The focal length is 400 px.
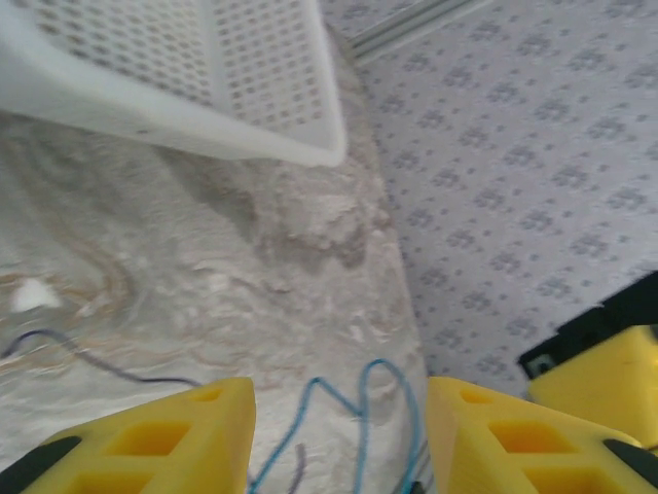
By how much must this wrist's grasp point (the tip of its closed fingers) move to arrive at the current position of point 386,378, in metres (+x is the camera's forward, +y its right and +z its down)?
(0.460, 0.070, 0.144)

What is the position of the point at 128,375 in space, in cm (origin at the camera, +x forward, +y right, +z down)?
(24.2, -12.5, 7.7)

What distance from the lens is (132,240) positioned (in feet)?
0.871

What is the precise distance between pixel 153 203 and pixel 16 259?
0.316 feet

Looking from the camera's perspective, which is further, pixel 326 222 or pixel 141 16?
pixel 326 222

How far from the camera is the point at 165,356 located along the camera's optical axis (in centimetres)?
26.7

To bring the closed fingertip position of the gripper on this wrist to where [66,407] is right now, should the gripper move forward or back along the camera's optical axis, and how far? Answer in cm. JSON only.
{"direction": "forward", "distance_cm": 11.7}

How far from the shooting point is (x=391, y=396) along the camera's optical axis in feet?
1.814

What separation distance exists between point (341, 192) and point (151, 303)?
0.345 m

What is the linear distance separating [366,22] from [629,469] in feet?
2.716

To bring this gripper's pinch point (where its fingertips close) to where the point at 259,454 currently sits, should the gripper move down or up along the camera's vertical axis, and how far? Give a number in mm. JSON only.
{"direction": "down", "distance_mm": 129}

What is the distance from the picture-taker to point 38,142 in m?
0.228

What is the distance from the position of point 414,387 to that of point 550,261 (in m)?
0.309

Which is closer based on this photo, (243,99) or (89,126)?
(89,126)

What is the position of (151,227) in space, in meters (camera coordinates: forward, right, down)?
(0.281, -0.128, -0.014)

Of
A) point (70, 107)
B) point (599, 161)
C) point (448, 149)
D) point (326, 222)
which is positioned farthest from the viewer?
point (448, 149)

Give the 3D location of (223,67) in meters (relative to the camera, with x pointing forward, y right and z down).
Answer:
(0.368, -0.101, -0.165)

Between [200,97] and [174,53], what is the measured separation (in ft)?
0.127

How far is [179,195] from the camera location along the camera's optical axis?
0.310 m

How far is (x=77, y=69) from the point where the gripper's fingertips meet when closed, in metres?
0.147

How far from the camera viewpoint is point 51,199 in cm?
22.7

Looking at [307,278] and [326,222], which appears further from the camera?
[326,222]

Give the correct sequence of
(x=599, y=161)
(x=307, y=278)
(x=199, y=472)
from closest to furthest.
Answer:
1. (x=199, y=472)
2. (x=307, y=278)
3. (x=599, y=161)

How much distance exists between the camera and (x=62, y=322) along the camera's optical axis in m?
0.217

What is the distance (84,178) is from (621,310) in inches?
11.25

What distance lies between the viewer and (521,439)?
72mm

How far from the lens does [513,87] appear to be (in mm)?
690
